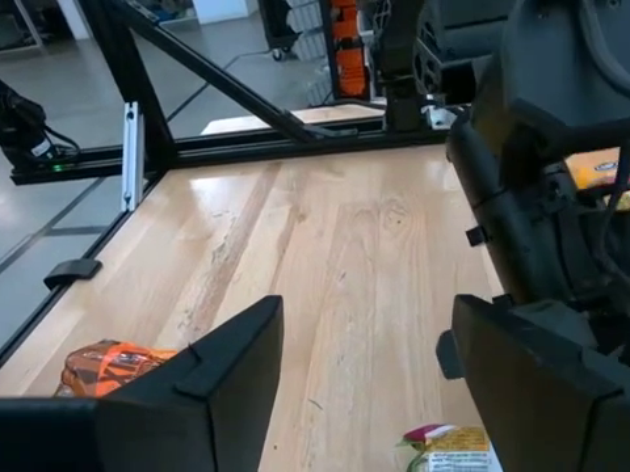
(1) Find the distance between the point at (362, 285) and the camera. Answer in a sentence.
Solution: That's 14.7 inches.
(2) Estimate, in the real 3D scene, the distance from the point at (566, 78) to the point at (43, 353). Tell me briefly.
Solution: Looks like 17.2 inches.
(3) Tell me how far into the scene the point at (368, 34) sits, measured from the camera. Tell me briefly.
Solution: 19.2 inches from the camera.
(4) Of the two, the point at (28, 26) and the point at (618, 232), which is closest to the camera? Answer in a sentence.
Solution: I'd say the point at (618, 232).
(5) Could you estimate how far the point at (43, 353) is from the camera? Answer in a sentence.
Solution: It's about 15.0 inches away.
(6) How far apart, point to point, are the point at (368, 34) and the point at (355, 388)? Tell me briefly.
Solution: approx 15.4 inches
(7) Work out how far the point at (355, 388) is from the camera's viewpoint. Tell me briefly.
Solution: Around 11.5 inches.
